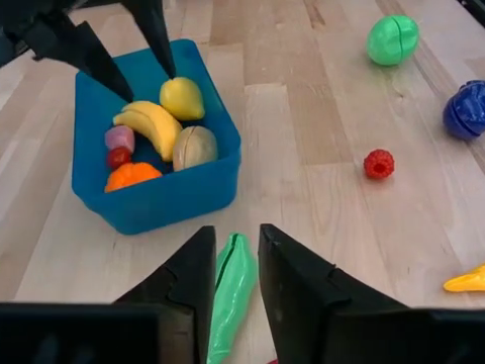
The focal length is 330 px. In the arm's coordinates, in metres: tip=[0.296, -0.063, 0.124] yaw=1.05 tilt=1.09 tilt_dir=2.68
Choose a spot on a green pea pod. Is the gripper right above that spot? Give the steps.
Green pea pod: at (229, 288)
Where the gripper would land: (243, 354)
Gap right in the image: about -0.005 m
Gap up in the image: about 0.031 m
Image right, in the arm's axes = (cos(yaw), sin(yaw)) = (cos(1.05), sin(1.05)) = (0.498, 0.867)
Image up, in the arm's axes = (-sin(yaw), cos(yaw)) = (-0.867, 0.498)
Move = gap right * image right + gap up * image up = -0.005 * (0.498, 0.867) + 0.031 * (-0.867, 0.498) = (-0.029, 0.011) m
New position = tip + move = (0.296, -0.063) + (-0.029, 0.011) = (0.267, -0.052) m
Distance to move = sqrt((-0.029)^2 + 0.011^2) = 0.031 m
Lined up (within 0.02 m)? 0.031 >= 0.02, so no
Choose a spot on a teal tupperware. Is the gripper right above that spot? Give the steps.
Teal tupperware: at (147, 197)
Where the gripper would land: (243, 354)
Gap right in the image: about -0.060 m
Gap up in the image: about 0.094 m
Image right, in the arm's axes = (cos(yaw), sin(yaw)) = (cos(1.05), sin(1.05)) = (0.498, 0.867)
Image up, in the arm's axes = (-sin(yaw), cos(yaw)) = (-0.867, 0.498)
Move = gap right * image right + gap up * image up = -0.060 * (0.498, 0.867) + 0.094 * (-0.867, 0.498) = (-0.111, -0.005) m
New position = tip + move = (0.296, -0.063) + (-0.111, -0.005) = (0.185, -0.068) m
Distance to move = sqrt((-0.111)^2 + (-0.005)^2) = 0.111 m
Lined up (within 0.02 m)? 0.111 >= 0.02, so no
